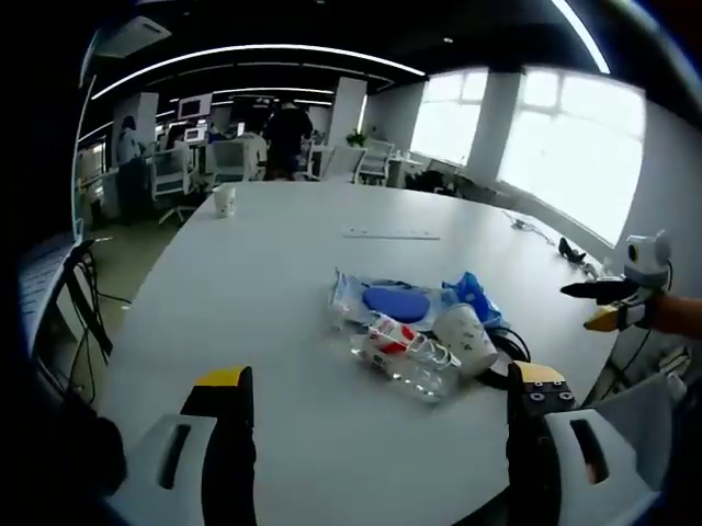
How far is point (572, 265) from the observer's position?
0.810 meters

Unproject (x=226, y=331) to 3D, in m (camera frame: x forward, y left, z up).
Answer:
(0.258, 0.196, -0.083)

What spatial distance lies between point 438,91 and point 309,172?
296.8cm

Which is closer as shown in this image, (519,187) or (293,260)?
(293,260)

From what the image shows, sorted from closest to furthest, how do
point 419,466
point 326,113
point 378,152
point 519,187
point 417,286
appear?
point 419,466, point 417,286, point 519,187, point 378,152, point 326,113

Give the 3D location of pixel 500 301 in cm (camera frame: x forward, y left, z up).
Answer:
(44.1, -27.3, -7.0)

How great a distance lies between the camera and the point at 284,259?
1.414 feet

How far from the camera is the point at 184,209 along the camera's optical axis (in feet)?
6.611

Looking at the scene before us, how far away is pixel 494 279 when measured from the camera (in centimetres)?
51.8

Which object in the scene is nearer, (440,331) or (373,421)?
(373,421)

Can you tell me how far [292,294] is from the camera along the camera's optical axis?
35.2cm

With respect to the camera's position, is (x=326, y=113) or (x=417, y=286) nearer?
(x=417, y=286)

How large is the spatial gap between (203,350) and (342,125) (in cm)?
570.9

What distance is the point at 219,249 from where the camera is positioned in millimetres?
414

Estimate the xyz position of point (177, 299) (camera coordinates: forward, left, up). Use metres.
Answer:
(0.272, 0.316, -0.049)

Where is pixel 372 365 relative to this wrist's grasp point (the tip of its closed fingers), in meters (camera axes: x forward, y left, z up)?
(0.145, -0.002, -0.068)

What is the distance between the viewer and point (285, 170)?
228.7 centimetres

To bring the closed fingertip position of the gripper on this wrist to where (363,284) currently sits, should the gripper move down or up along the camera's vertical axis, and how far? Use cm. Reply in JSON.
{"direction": "up", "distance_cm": 2.5}

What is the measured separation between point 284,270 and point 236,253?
0.123 m

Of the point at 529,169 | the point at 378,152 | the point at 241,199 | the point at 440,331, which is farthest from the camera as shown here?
the point at 378,152

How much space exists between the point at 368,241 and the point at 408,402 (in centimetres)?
39.8

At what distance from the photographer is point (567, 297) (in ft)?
1.721

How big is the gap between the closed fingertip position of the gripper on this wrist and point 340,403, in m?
0.135

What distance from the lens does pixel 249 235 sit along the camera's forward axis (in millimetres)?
487

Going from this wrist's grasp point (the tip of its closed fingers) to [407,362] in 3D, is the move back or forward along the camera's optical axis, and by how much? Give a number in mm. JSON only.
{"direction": "forward", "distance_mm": 110}

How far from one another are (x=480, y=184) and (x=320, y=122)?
438.8 centimetres

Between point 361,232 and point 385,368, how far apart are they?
0.416 m
